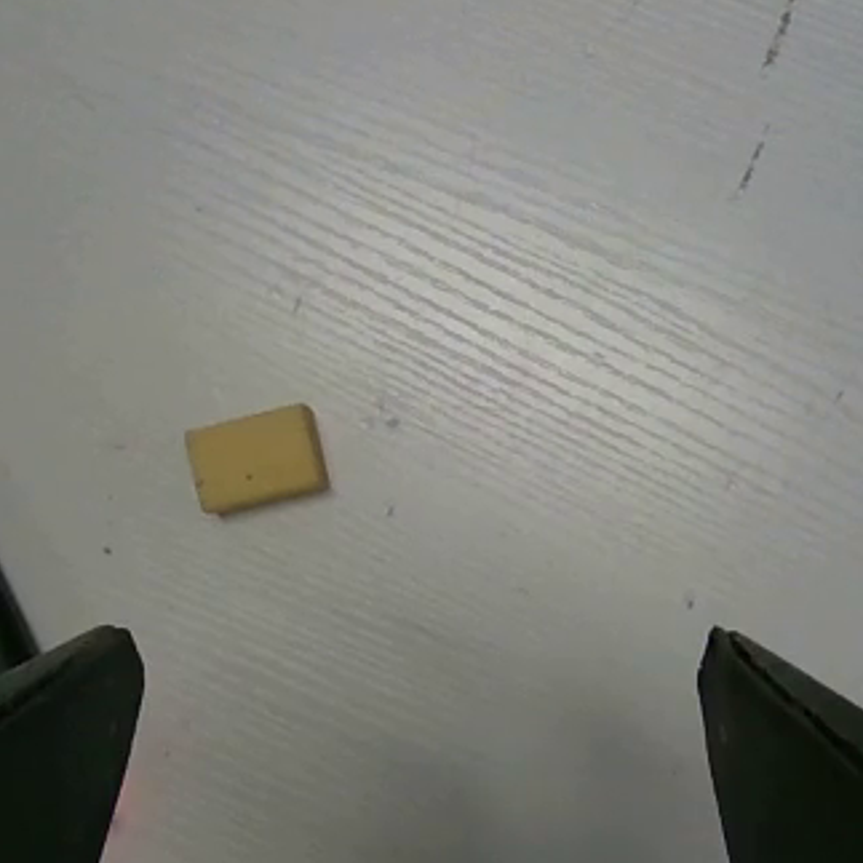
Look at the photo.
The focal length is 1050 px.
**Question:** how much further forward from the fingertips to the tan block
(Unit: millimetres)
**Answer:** 106

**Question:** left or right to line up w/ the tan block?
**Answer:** left

